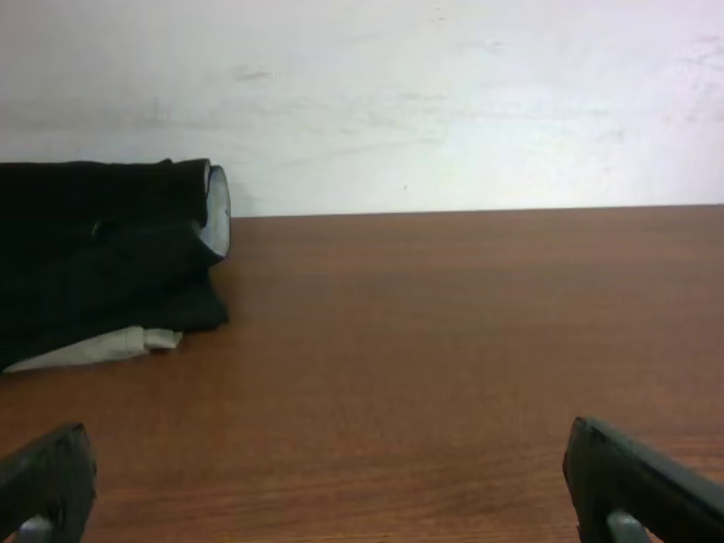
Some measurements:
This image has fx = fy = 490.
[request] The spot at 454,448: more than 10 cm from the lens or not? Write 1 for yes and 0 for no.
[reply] 1
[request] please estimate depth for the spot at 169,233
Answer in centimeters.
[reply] 37.9 cm
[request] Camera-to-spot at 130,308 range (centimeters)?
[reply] 37.0 cm
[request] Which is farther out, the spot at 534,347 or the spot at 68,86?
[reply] the spot at 68,86
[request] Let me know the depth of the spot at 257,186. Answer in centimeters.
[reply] 60.0 cm
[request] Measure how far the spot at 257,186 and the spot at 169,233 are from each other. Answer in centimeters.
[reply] 23.4 cm
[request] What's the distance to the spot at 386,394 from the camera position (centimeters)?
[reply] 35.0 cm
